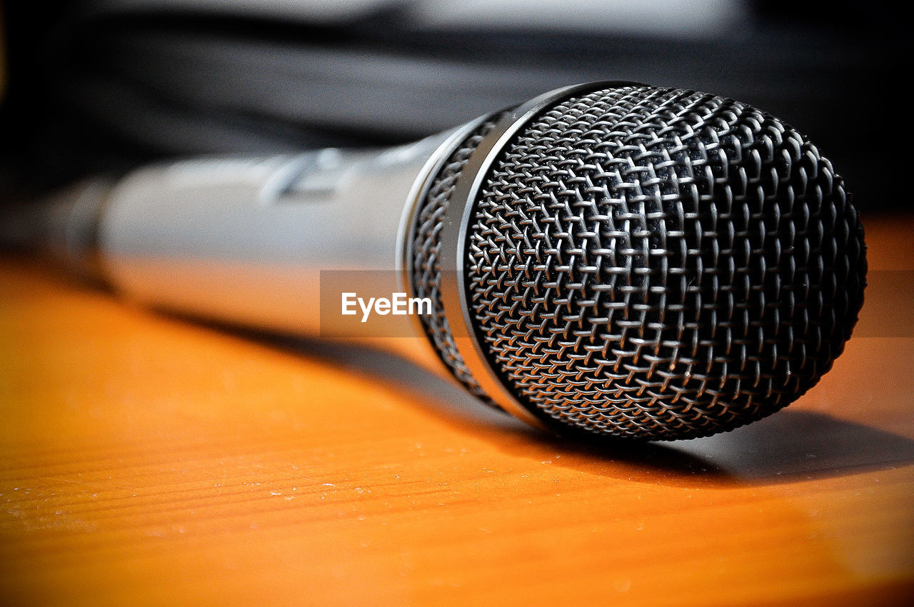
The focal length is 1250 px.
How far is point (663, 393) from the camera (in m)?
0.191
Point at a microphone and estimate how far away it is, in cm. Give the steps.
Pixel: (535, 251)
Edge pixels: (63, 224), (864, 273)
Span in the image = √((864 - 63)² + (273 - 224)²) = 802 px
Actual span ≈ 12.5 cm
Depth = focal length · actual span / span in the image = 1250 · 12.5 / 802 = 19.5 cm
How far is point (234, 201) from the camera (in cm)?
28.6
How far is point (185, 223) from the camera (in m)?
0.300
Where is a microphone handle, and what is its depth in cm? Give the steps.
Pixel: (267, 233)
Edge pixels: (73, 229), (410, 218)
Span in the image = √((410 - 73)² + (229 - 218)²) = 337 px
Actual span ≈ 7.5 cm
Depth = focal length · actual span / span in the image = 1250 · 7.5 / 337 = 27.8 cm
